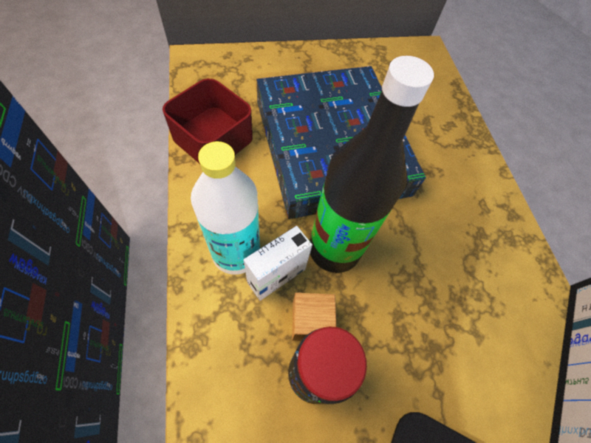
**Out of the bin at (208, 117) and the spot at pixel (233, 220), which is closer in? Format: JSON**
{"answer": "spot at pixel (233, 220)"}

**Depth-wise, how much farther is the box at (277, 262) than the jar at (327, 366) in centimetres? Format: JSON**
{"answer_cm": 8.7}

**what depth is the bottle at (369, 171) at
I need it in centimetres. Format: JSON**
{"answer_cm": 30.0}

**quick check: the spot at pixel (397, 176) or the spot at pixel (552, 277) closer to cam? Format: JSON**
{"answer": "spot at pixel (397, 176)"}

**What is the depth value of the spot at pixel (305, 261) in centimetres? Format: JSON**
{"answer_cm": 44.8}

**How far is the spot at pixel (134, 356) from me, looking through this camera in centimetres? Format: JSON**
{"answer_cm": 116.3}

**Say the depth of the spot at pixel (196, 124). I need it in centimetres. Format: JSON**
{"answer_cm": 58.5}

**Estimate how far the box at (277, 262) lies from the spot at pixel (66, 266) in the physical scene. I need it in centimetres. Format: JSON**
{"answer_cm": 72.9}

